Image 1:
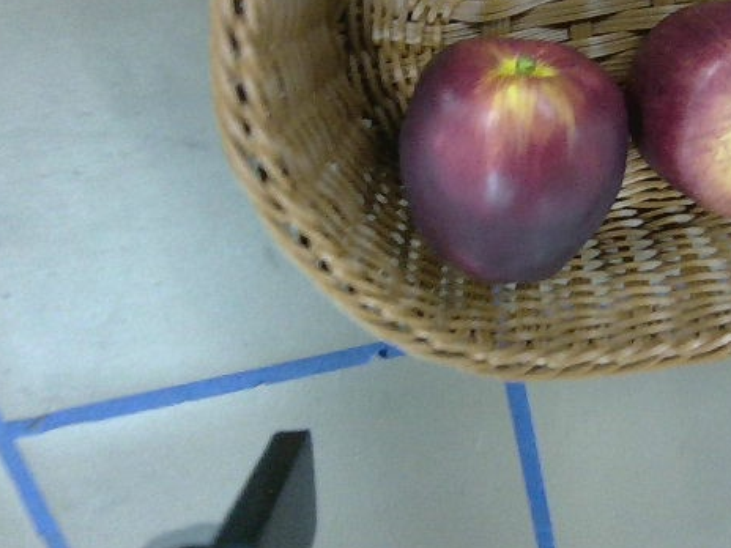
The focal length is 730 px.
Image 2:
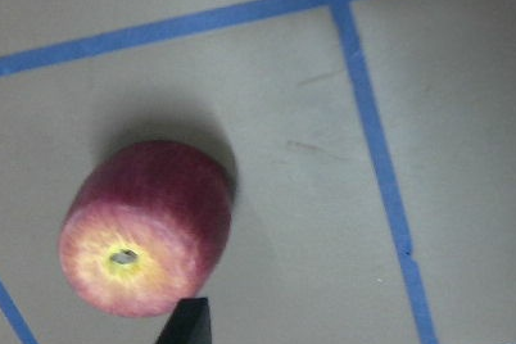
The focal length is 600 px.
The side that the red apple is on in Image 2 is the left.
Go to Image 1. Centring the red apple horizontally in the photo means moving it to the left.
